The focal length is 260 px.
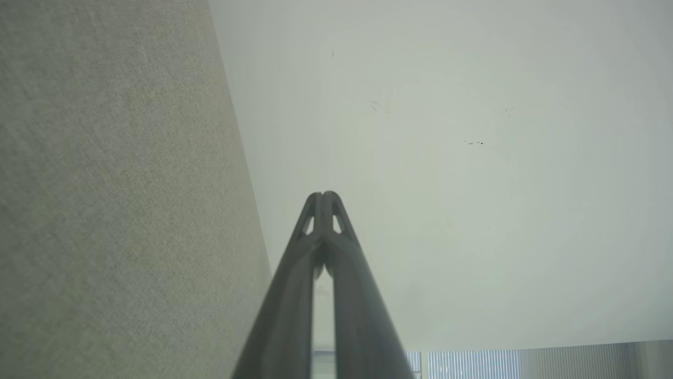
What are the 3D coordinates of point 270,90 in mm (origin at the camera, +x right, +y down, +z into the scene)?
(-132, -185, 521)

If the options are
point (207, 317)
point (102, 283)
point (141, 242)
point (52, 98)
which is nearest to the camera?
point (52, 98)

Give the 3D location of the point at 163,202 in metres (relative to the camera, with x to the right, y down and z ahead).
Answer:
(-0.135, 0.016, 0.199)

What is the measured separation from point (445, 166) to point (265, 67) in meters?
0.43

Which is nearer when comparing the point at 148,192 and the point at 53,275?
the point at 53,275

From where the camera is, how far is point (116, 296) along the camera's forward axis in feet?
0.52

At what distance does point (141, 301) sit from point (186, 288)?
0.169 ft

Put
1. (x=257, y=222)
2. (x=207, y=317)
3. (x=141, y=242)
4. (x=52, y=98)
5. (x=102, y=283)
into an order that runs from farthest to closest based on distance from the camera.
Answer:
(x=257, y=222) > (x=207, y=317) > (x=141, y=242) > (x=102, y=283) > (x=52, y=98)

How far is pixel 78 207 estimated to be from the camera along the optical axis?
13.4 cm

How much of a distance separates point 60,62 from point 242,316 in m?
0.34

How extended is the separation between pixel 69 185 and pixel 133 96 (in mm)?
72

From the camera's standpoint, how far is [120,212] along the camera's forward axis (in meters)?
0.16

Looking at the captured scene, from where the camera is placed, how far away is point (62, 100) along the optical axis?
0.12 meters

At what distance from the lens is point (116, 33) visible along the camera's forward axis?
15.4 centimetres

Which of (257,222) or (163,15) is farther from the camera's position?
(257,222)

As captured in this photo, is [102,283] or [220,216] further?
[220,216]

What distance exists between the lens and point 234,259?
1.096 feet

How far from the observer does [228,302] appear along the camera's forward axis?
0.32m

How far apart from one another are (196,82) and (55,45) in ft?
0.43

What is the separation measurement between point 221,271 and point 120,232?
0.495 feet

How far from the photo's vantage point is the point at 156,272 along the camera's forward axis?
19.2cm

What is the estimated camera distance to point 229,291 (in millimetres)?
317

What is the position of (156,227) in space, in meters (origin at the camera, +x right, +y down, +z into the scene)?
(-0.136, 0.035, 0.192)
